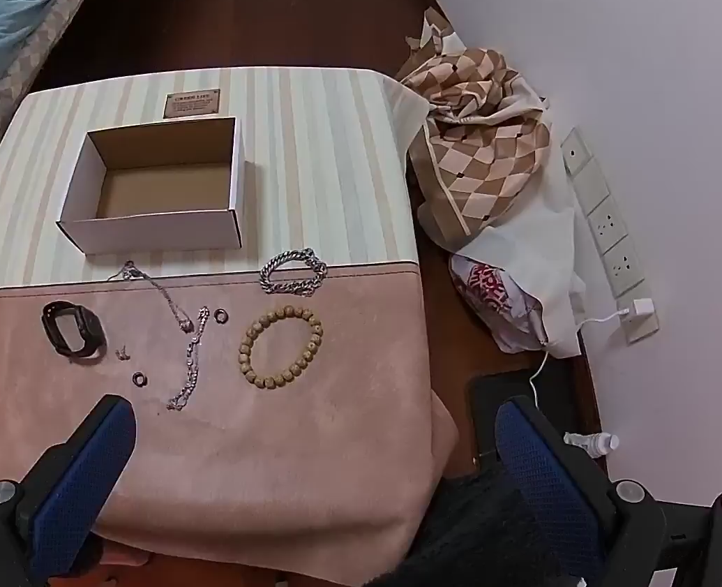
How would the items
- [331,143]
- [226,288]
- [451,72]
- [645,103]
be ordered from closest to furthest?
1. [226,288]
2. [331,143]
3. [645,103]
4. [451,72]

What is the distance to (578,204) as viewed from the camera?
813 mm

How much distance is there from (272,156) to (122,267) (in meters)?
0.21

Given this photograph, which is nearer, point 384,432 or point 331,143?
point 384,432

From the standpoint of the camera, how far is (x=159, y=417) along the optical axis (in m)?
0.35

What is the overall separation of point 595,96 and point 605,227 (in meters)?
0.26

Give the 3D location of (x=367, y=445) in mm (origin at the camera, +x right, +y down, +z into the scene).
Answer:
(7, 135, 368)

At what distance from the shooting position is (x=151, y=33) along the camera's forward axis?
1.19 metres

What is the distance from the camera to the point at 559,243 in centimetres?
79.8

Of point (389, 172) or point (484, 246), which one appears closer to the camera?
point (389, 172)

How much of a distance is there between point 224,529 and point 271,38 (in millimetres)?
1399

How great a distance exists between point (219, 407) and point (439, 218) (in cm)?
61.8

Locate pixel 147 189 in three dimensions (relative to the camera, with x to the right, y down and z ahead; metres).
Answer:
(-0.240, -0.117, 0.436)

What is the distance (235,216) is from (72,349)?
215 mm

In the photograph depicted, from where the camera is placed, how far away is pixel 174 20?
1229 millimetres

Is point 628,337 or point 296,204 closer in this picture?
point 296,204

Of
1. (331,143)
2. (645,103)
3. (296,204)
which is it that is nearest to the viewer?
(296,204)

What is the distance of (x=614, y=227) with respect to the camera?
720 millimetres

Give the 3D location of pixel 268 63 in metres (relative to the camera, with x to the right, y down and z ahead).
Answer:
(-0.271, -0.706, 1.170)

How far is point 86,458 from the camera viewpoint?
75mm

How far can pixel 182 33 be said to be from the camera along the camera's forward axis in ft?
3.93

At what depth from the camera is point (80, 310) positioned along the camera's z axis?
0.35 metres

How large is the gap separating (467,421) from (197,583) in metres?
0.62
